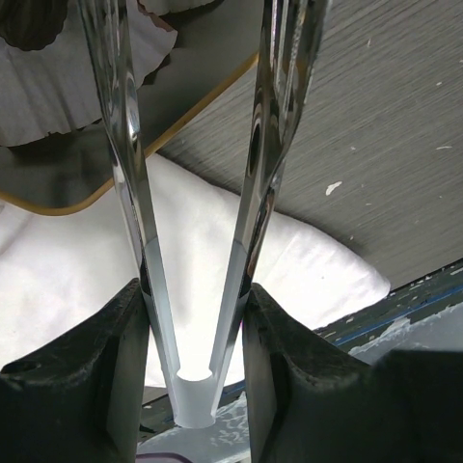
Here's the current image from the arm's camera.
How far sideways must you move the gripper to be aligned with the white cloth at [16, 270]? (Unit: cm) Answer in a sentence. To be in line with the white cloth at [16, 270], the fingertips should slide 7.1 cm left.
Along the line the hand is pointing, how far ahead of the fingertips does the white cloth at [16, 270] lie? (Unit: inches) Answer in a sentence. Along the tool axis, the white cloth at [16, 270] sits beyond the tool tip by 0.6 in.
